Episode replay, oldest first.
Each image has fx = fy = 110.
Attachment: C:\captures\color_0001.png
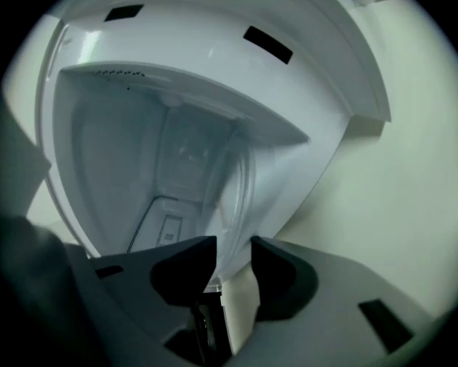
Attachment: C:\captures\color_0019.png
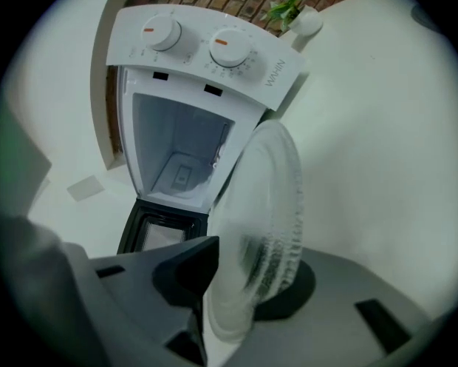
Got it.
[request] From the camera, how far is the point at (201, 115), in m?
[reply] 0.391
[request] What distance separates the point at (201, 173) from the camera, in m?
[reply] 0.468
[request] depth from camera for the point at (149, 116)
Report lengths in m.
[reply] 0.193
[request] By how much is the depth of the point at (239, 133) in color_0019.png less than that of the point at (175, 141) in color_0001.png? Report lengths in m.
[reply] 0.115
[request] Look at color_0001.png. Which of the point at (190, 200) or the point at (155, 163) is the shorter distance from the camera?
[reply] point at (155, 163)
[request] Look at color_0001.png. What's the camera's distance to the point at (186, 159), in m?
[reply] 0.326
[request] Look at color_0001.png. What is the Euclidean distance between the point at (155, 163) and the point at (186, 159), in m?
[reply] 0.093
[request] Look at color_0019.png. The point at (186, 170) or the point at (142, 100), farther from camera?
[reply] point at (186, 170)
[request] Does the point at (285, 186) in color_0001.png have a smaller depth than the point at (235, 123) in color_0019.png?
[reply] Yes.
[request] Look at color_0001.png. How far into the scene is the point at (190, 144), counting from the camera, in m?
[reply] 0.305
